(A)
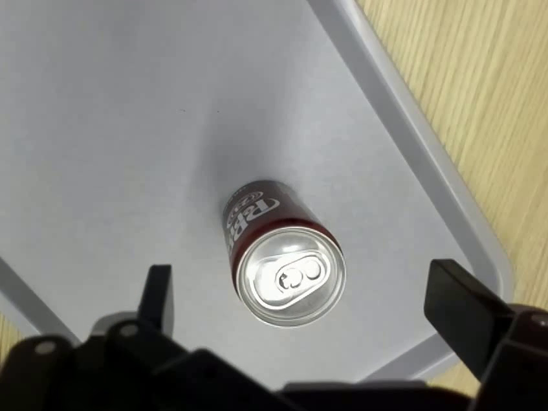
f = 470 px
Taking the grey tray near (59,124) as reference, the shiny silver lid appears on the right side in the photo.
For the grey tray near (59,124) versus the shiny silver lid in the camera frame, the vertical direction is up.
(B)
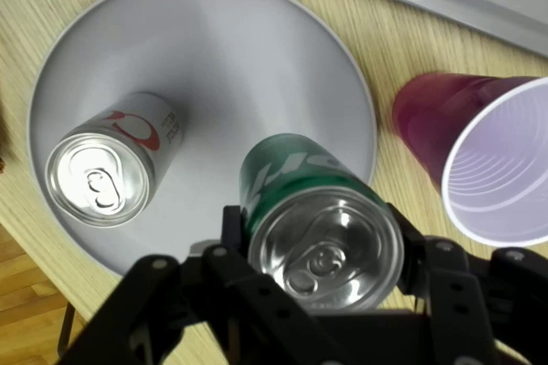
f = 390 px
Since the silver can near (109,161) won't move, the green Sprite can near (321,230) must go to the left in the image to meet it.
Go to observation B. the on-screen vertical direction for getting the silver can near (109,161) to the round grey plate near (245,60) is up
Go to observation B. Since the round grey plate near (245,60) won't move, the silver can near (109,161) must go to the right in the image to meet it.
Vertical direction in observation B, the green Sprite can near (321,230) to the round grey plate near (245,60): up.
